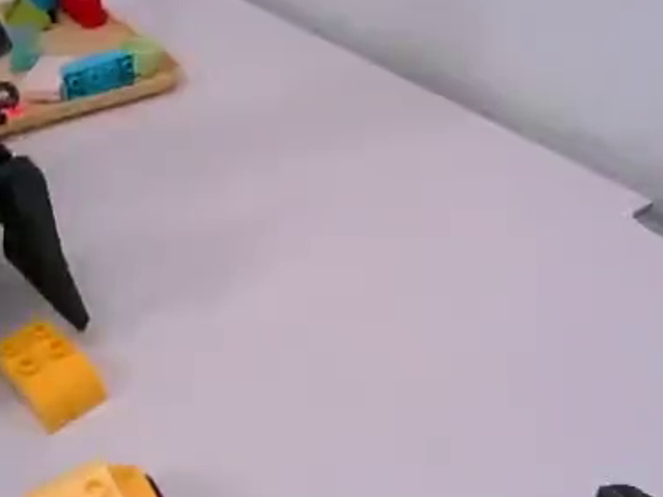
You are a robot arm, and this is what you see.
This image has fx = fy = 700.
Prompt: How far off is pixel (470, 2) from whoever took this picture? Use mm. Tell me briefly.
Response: It's roughly 575 mm from the lens.

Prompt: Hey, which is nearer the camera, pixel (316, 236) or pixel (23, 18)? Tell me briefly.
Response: Pixel (316, 236) is closer to the camera.

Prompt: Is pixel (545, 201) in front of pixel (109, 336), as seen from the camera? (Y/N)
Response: N

